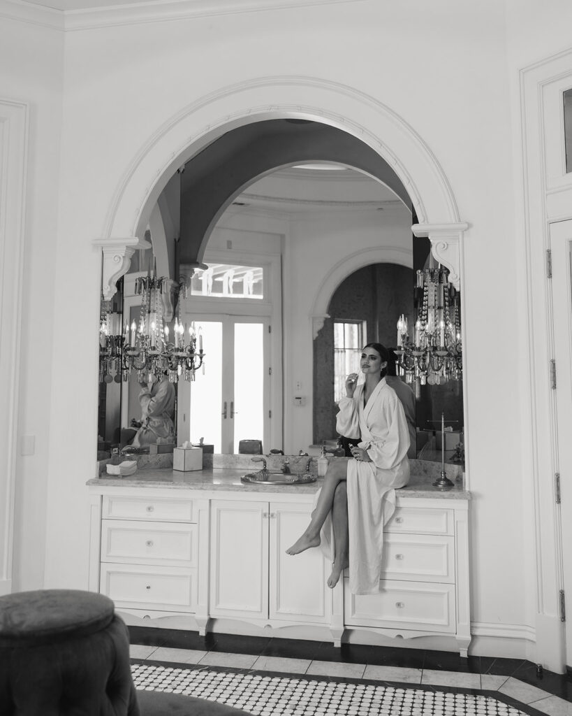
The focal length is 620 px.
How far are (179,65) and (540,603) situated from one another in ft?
12.6

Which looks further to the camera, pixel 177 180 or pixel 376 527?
pixel 177 180

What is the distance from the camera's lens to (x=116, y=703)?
1459 millimetres

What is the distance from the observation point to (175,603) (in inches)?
145

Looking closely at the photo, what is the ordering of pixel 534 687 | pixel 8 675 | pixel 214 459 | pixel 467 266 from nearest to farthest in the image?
1. pixel 8 675
2. pixel 534 687
3. pixel 467 266
4. pixel 214 459

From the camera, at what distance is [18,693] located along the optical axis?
1300mm

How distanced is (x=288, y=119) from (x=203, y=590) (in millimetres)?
3280

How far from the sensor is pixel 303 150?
4.57m

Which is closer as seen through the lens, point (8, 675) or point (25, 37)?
point (8, 675)

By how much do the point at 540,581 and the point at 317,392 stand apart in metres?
1.85

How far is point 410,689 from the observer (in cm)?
300

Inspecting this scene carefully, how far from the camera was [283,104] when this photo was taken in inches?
153

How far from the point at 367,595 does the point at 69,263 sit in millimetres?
2739

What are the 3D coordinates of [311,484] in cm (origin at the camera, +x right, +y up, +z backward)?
(16, -77, -379)

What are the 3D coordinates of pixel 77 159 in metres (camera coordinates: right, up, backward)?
(-1.37, 1.30, -4.11)

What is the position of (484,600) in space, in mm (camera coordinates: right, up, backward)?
(1087, -1330, -3426)

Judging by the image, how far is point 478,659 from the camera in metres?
3.35

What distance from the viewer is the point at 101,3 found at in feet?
13.1

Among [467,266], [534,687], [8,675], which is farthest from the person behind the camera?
[467,266]

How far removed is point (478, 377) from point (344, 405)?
2.74 feet

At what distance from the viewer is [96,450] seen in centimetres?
393

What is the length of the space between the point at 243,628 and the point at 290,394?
1592 millimetres
